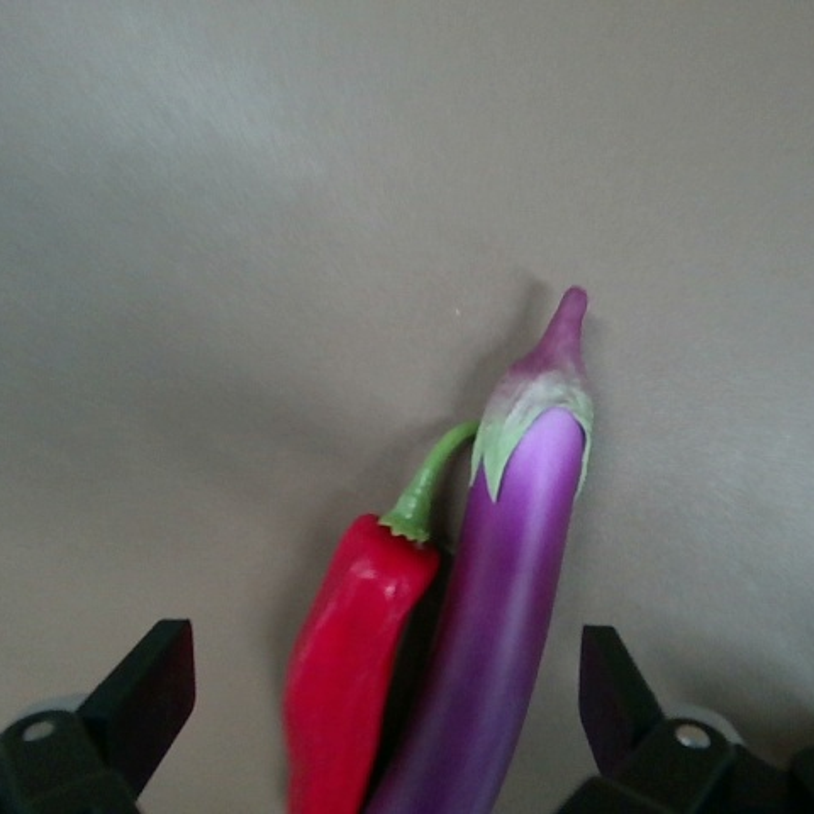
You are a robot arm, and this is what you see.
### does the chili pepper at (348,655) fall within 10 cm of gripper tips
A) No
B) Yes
B) Yes

